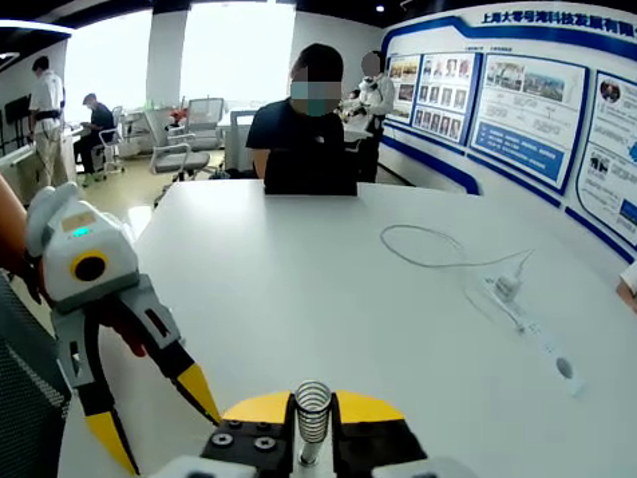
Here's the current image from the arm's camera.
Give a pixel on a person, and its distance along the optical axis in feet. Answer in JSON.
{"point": [311, 130], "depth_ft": 3.3}
